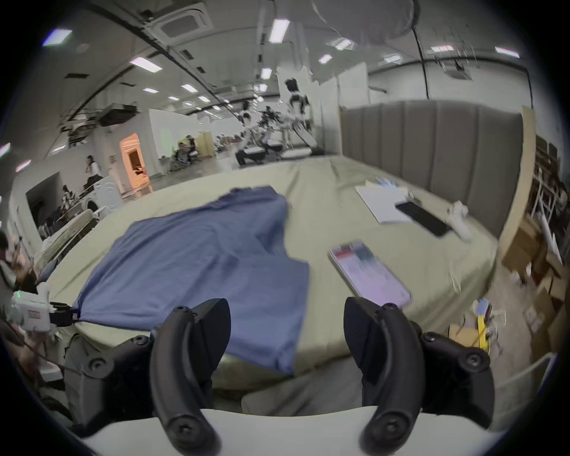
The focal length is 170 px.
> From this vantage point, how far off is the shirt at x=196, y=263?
It's roughly 30.3 centimeters from the lens.
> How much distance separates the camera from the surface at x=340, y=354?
Around 16.3 centimeters.
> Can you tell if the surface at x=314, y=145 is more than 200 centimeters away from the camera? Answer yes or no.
yes
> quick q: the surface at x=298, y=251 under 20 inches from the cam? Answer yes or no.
yes
